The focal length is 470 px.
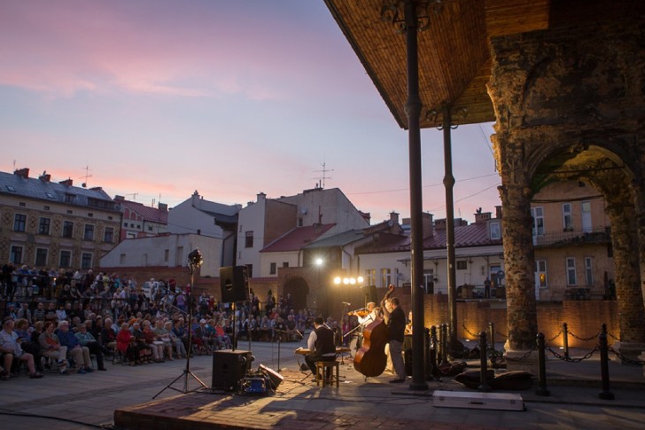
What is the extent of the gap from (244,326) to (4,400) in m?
16.8

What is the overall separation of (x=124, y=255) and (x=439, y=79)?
3994 centimetres

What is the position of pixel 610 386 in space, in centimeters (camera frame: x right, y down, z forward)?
(526, 313, 862)

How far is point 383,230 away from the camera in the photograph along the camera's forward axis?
39.7 meters

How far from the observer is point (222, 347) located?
1968cm

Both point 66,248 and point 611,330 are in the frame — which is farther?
point 66,248

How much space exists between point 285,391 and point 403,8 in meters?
8.30

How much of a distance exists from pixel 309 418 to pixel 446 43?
10.4 m

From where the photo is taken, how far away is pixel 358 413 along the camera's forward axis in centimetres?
691

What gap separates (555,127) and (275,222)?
3682 centimetres

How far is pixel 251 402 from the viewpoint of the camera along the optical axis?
7822mm

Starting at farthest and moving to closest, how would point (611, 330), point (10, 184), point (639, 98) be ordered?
point (10, 184) → point (611, 330) → point (639, 98)

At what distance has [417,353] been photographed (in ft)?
28.2

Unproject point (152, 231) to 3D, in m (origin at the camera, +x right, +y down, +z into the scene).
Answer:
(-22.55, 2.25, 62.19)

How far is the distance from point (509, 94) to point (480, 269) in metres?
22.1

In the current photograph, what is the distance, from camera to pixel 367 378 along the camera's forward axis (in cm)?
1110

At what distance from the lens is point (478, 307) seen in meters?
24.4

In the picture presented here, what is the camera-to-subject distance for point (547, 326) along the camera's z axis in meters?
21.2

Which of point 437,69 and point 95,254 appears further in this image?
point 95,254

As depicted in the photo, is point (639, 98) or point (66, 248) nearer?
point (639, 98)

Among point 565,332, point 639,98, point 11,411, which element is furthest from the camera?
point 565,332

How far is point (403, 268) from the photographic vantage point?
35.4 meters

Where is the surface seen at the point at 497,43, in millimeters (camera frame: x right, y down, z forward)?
(4296, -4197, 11530)
